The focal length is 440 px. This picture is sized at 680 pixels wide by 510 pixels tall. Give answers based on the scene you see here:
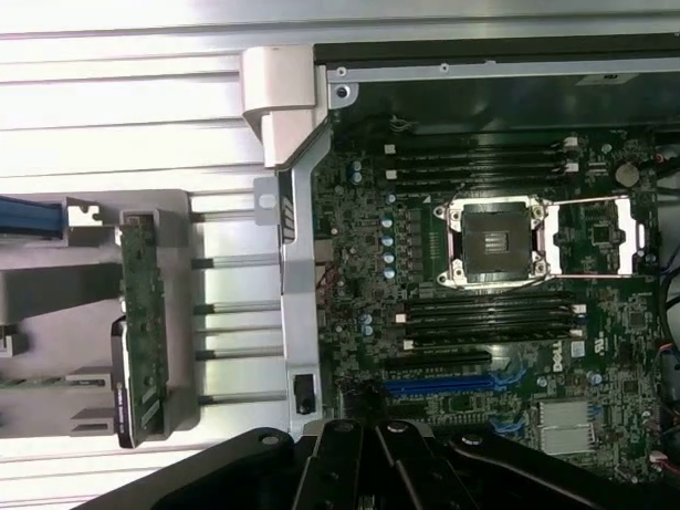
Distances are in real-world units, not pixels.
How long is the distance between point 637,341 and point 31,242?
0.495m

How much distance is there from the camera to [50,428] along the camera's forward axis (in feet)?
1.203

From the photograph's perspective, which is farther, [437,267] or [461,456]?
[437,267]

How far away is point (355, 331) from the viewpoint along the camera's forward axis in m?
0.362

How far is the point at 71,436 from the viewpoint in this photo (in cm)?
35.2

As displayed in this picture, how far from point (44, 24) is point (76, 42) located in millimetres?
30

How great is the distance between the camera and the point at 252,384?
1.247 ft

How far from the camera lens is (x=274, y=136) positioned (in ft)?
0.695

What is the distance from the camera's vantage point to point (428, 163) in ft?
1.171

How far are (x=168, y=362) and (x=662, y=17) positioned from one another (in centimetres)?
52.0

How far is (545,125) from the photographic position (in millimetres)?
350

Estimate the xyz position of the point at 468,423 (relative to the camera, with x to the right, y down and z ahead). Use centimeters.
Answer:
(10.9, 14.3, 36.6)

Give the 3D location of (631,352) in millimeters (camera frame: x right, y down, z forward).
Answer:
(248, 83, 364)

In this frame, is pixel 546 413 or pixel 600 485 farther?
pixel 546 413

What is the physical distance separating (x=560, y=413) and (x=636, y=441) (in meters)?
0.076

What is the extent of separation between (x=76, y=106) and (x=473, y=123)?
0.332 metres

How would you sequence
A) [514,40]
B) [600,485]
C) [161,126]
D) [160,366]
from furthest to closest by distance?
[161,126]
[160,366]
[514,40]
[600,485]

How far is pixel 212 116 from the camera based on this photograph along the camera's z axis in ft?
1.230

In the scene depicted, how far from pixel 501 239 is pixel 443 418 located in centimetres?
15.8

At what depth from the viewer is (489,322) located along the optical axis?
36.3 cm

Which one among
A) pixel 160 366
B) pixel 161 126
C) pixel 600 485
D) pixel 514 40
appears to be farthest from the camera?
pixel 161 126

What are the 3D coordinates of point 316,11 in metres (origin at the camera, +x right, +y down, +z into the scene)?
(-0.020, -0.210, 0.376)
